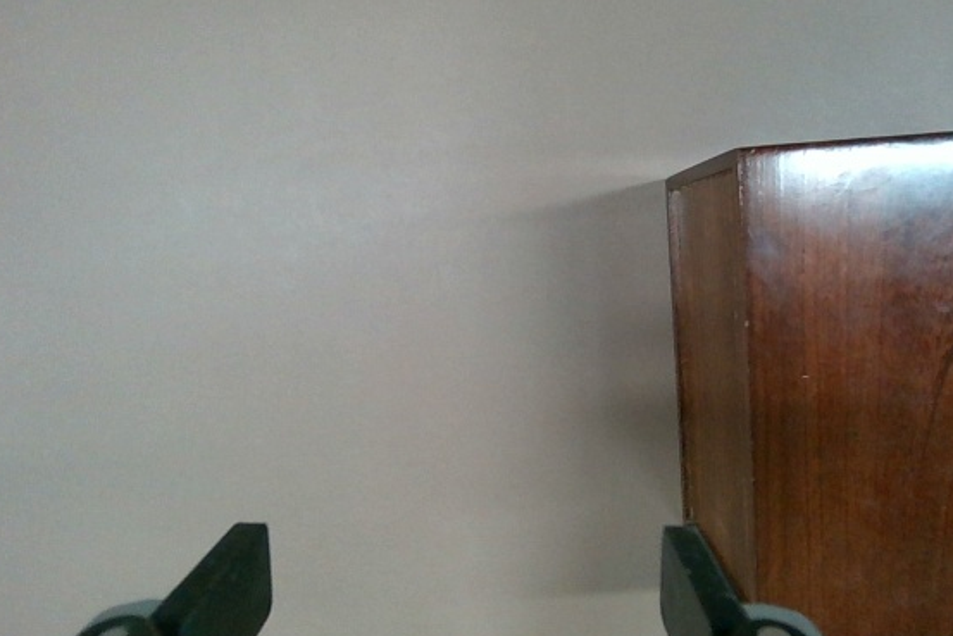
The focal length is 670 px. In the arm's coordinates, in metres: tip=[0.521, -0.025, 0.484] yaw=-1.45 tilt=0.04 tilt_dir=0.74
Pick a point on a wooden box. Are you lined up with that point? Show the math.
Wooden box: at (864, 283)
Spot straight below the gripper: (509, 344)
Gap right in the image ≈ 0.237 m
Gap up in the image ≈ 0.058 m
Image right, in the arm's axes = (cos(yaw), sin(yaw)) = (cos(-1.45), sin(-1.45)) = (0.121, -0.993)
Image up, in the arm's axes = (-sin(yaw), cos(yaw)) = (0.993, 0.121)
Move = gap right * image right + gap up * image up = 0.237 * (0.121, -0.993) + 0.058 * (0.993, 0.121) = (0.086, -0.228) m
New position = tip + move = (0.521, -0.025) + (0.086, -0.228) = (0.607, -0.253) m
Distance to move = sqrt(0.086^2 + (-0.228)^2) = 0.244 m
Lined up (within 0.02 m)? 0.244 >= 0.02, so no
